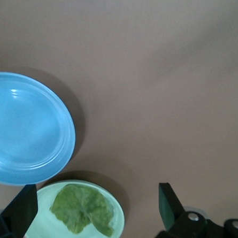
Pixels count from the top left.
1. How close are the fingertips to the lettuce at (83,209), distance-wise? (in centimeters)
26.1 centimeters
